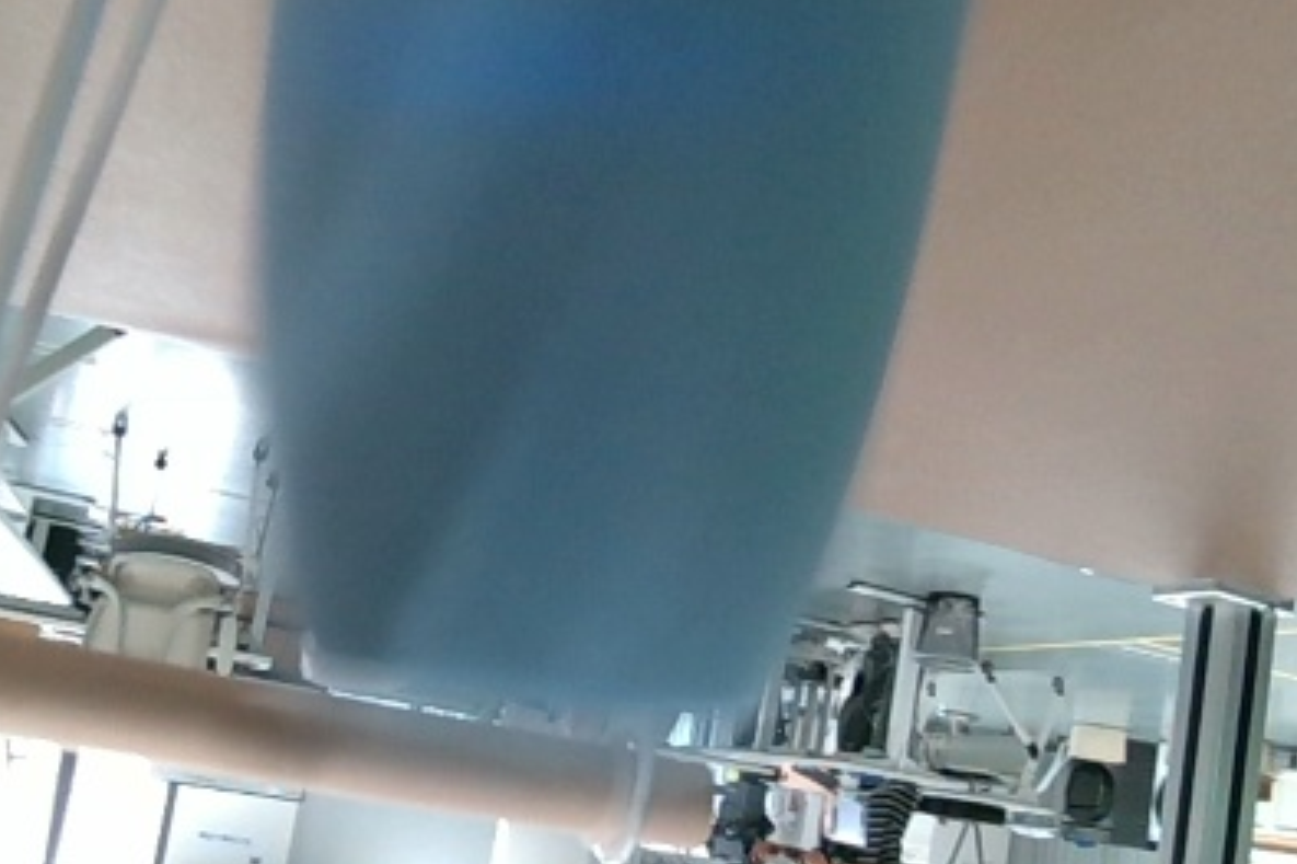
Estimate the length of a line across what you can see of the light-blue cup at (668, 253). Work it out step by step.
True size ~ 7.4 cm
Opposite edges: (264, 217), (908, 275)
Size in pixels = sqrt((908 - 264)**2 + (275 - 217)**2) = 647 px
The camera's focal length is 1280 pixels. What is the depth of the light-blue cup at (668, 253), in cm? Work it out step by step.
Depth = focal length * true size / size in pixels = 1280 * 7.4 / 647 = 14.6 cm
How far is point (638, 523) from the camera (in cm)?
14.2
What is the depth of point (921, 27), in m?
0.146
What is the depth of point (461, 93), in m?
0.140
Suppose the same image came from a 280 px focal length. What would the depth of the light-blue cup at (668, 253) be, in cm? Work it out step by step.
Depth = focal length * true size / size in pixels = 280 * 7.4 / 647 = 3.2 cm
